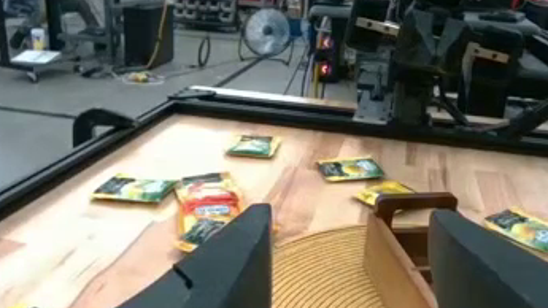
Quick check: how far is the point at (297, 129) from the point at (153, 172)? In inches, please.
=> 8.4 inches
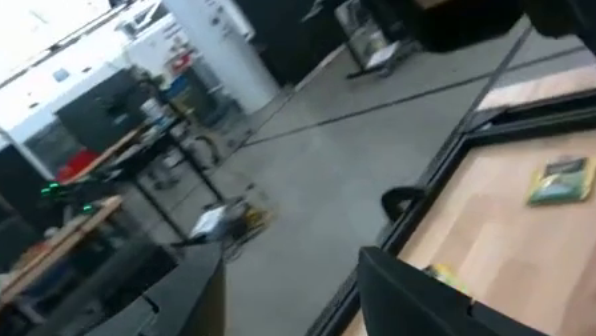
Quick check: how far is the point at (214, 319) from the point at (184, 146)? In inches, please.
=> 129.3 inches
